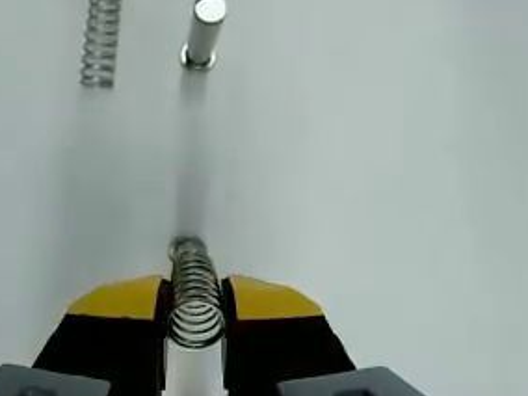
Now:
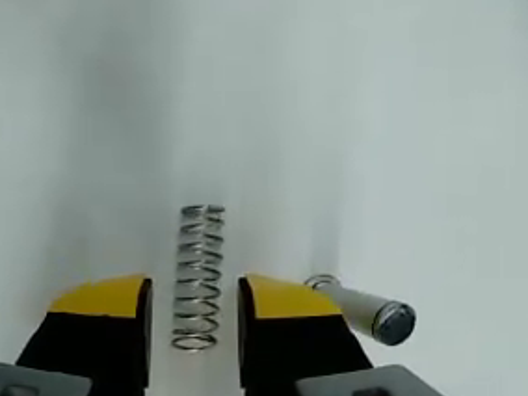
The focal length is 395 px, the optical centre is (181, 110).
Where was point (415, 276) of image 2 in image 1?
[284, 53]
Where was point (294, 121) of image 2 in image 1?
out of view
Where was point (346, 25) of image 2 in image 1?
out of view
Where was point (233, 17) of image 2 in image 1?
out of view
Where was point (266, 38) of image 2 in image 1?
out of view
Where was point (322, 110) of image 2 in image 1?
out of view
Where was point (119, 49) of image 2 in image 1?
out of view
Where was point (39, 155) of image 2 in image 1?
out of view
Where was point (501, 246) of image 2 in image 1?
[375, 47]
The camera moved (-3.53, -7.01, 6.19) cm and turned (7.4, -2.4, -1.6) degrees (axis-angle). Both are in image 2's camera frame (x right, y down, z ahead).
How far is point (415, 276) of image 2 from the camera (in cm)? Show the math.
Match in image 1: (284, 53)
Lens distortion: too large to triangulate
Estimated depth ≈ 13.0 cm
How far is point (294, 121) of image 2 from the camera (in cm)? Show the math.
Match in image 1: out of view, so can't triangulate
Estimated depth ≈ 15.1 cm
